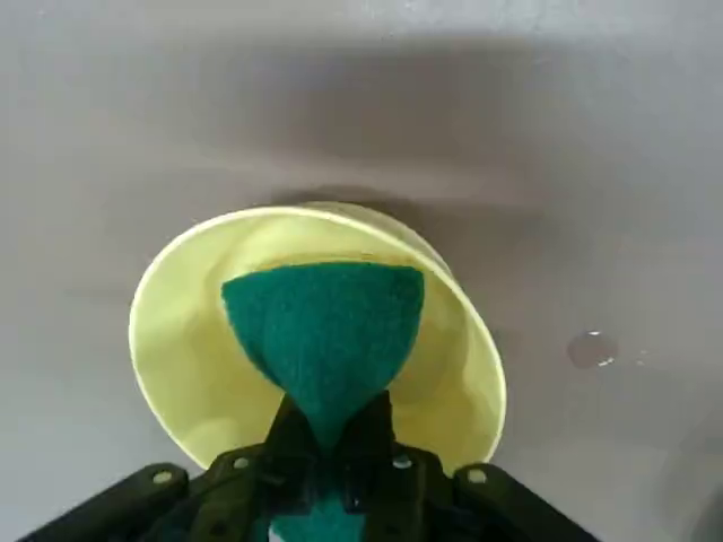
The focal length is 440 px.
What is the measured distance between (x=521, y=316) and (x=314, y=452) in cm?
9.1

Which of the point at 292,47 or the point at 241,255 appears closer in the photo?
the point at 292,47

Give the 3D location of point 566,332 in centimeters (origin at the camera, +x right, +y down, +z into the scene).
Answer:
(7.4, 2.1, 16.0)

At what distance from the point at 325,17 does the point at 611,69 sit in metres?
0.08

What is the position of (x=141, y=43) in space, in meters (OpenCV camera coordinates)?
(-0.074, -0.077, 0.143)

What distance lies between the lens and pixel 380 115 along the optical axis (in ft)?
0.46

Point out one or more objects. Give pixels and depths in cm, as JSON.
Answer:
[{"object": "small yellow dish", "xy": [170, 339], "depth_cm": 15.0}, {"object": "sponge", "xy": [328, 328], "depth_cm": 13.4}]

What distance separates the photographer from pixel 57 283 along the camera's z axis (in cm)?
19.5

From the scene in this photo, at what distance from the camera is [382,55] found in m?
0.13

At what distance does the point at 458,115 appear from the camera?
135mm

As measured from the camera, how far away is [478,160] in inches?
5.52

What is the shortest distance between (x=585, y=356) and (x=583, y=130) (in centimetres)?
8.2

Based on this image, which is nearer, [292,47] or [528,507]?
[528,507]

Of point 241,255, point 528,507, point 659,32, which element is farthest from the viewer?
point 241,255

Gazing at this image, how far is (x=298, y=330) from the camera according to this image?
134 mm

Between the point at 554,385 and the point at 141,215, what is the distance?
0.576 ft

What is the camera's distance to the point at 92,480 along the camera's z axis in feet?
0.84

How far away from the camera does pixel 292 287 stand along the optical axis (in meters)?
0.14
